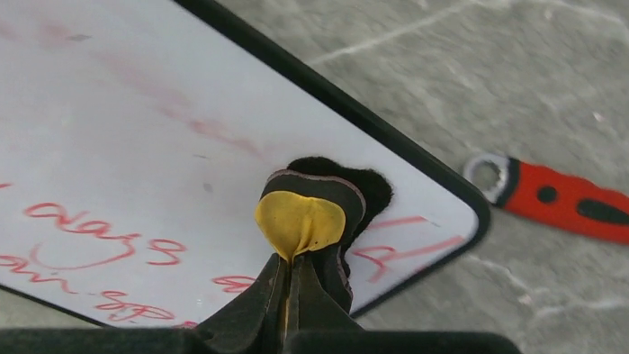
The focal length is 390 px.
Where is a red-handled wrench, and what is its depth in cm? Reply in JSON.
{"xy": [552, 197], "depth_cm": 25.3}
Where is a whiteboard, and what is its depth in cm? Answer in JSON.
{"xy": [110, 126], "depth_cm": 14.8}
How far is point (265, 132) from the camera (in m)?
0.144
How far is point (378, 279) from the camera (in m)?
0.197
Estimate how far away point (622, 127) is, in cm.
26.4
